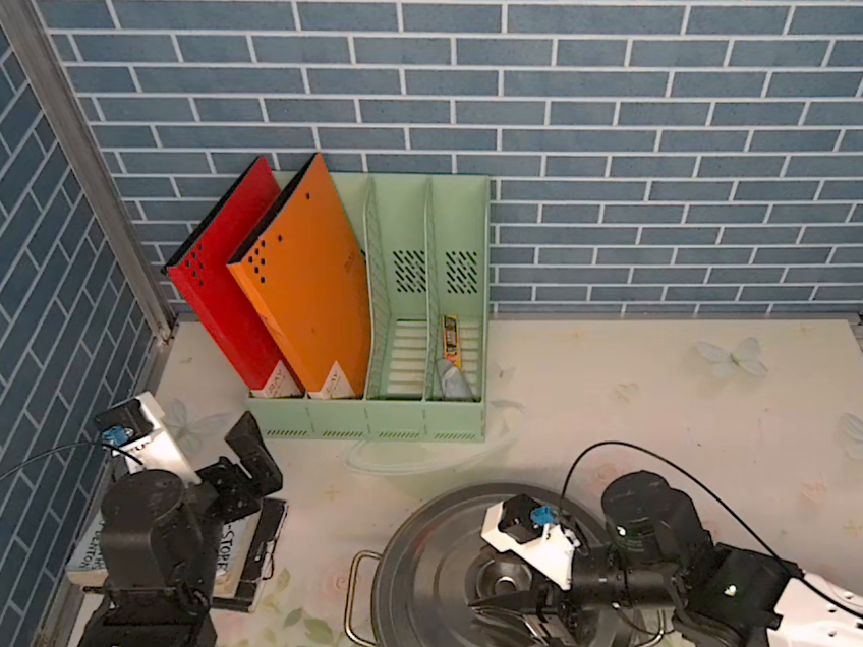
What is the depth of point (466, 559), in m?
0.75
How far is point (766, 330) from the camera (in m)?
1.26
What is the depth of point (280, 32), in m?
0.91
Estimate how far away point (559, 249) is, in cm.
115.9
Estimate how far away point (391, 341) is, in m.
1.19
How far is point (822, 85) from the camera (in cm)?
96.3
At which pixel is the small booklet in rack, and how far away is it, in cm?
(455, 385), 111.9 cm
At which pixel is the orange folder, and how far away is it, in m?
(299, 274), 0.917 m
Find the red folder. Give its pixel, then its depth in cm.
(202, 273), 88.7 cm
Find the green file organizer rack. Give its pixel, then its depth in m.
(428, 340), 1.163 m
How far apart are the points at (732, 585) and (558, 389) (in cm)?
57.5
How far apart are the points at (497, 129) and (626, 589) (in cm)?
63.7
